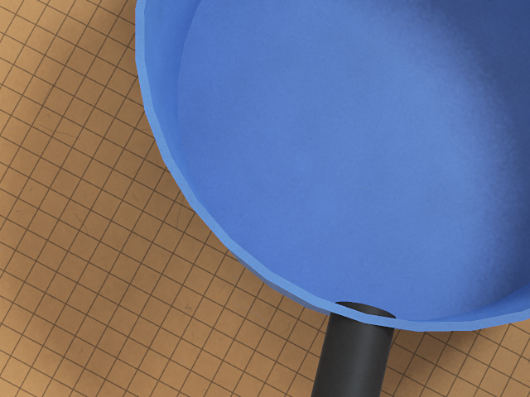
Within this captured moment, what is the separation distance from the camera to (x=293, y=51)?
1.753ft

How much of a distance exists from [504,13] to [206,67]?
12.8cm

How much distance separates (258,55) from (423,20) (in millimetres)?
71

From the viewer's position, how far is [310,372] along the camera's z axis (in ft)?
1.714

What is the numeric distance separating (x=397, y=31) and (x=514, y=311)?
6.25 inches

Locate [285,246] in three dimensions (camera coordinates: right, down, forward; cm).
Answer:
(0.8, 2.0, 52.5)

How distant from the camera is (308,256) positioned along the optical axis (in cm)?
52.4

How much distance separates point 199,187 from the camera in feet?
1.731

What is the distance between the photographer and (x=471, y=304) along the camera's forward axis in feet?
1.711

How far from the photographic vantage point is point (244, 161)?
0.529 m

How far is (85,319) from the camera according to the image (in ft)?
1.724

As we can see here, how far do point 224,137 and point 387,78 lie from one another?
0.240 ft

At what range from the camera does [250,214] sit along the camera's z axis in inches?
20.72

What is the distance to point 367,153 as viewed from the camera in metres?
0.529

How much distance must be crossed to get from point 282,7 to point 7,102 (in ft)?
0.406

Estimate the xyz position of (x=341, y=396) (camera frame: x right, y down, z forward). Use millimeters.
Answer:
(24, 63, 403)

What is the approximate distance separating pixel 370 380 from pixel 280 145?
0.149m

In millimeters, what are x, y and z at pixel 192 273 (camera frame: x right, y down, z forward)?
(-30, 31, 528)
